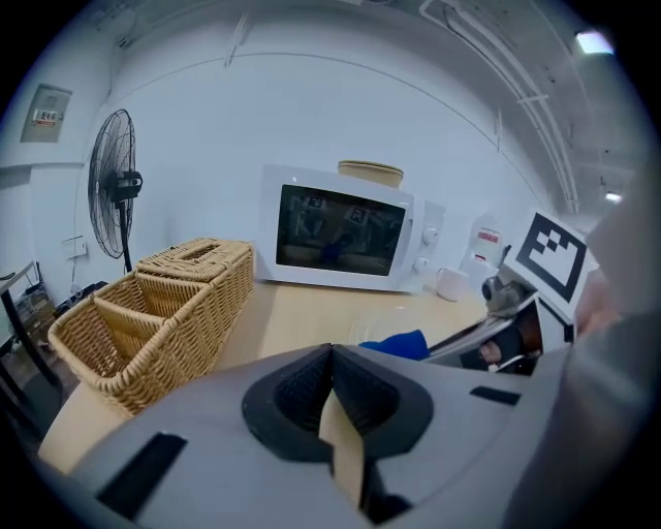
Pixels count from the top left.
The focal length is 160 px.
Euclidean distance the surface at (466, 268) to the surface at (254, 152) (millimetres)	2000
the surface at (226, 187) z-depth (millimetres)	865
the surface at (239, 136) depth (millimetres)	763
